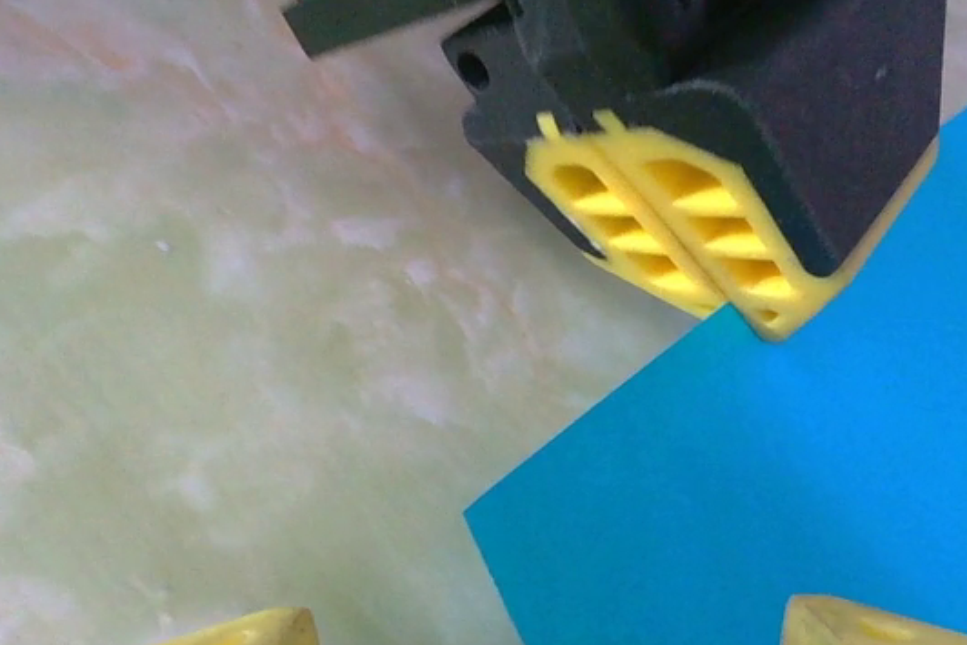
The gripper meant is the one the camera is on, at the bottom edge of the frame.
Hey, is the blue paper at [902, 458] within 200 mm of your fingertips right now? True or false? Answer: true
